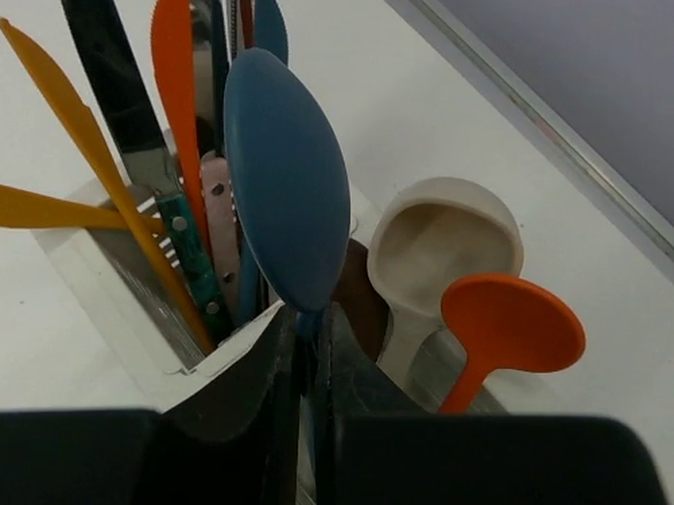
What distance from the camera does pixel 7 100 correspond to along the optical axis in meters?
0.369

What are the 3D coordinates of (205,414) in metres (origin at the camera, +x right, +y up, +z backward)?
(-0.019, -0.023, -0.076)

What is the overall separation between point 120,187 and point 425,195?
11.5 centimetres

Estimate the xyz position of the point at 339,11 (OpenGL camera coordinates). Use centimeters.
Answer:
(0.1, 18.1, -39.6)

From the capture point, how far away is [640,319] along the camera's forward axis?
0.317 meters

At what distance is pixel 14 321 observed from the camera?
0.315 metres

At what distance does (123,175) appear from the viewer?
20.6 cm

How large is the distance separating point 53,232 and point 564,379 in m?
0.271

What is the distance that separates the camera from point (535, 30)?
0.377m

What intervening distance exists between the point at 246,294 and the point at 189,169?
5.7 centimetres

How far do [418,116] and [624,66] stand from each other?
132mm

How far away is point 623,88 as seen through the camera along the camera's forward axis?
0.345 metres

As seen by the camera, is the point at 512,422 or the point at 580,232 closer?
the point at 512,422

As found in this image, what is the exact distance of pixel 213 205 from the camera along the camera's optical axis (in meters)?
0.223

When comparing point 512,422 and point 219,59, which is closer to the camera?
point 512,422

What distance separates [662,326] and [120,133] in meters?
0.311

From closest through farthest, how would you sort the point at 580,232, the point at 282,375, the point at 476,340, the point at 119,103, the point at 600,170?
1. the point at 282,375
2. the point at 476,340
3. the point at 119,103
4. the point at 580,232
5. the point at 600,170

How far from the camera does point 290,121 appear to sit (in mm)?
104

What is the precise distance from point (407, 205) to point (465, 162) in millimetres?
212

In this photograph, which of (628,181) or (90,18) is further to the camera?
(628,181)

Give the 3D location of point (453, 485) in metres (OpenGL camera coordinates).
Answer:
(0.007, -0.014, -0.031)

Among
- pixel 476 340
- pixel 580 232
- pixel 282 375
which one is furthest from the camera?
pixel 580 232

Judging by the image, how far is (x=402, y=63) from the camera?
379mm
